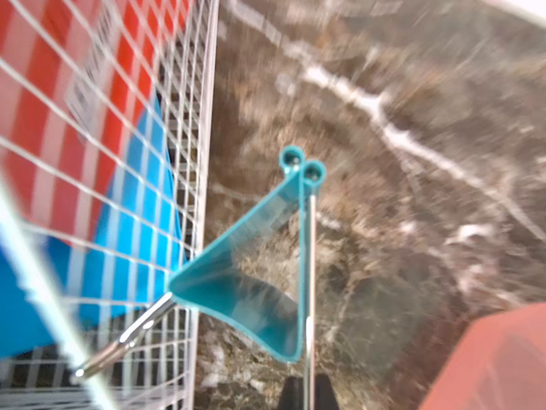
The surface at [447, 44] sits 217 mm from the camera.
The distance between the lens and the surface at [422, 120] is 201 mm.
Along the optical axis, the surface at [533, 71] is offset behind the surface at [367, 388] by 50 mm.
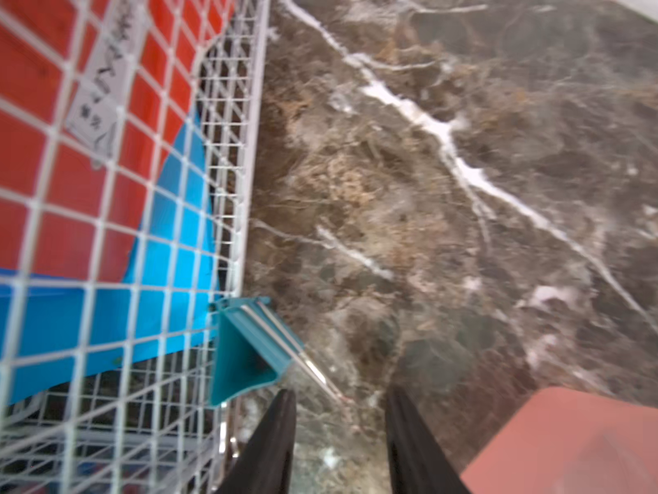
The dusty-pink storage box at [595, 440] sits 126 mm from the camera.
The distance between the lens and the surface at [470, 401] is 133 mm.
Along the optical axis, the surface at [296, 48] is offset behind the surface at [483, 298] by 28 mm.
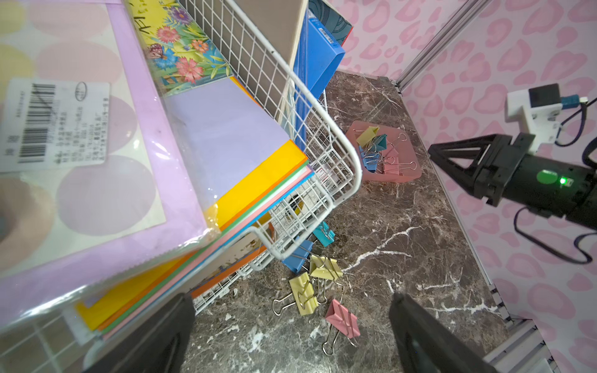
The storage box at [404, 177] sits 497 mm from the camera.
The distance between the lens and the surface at [449, 310] is 426 mm.
Along the optical axis, the surface at [265, 59] is offset behind the surface at [67, 346] by 62 mm.
